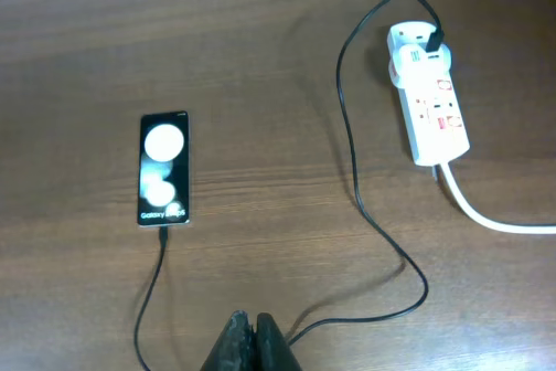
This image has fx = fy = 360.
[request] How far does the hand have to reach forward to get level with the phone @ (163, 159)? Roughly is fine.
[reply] About 0.40 m along the axis.
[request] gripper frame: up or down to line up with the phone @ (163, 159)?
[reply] Shift down.
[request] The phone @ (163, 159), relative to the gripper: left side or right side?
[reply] It's left for the phone @ (163, 159).
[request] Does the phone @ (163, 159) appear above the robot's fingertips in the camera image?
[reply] Yes.
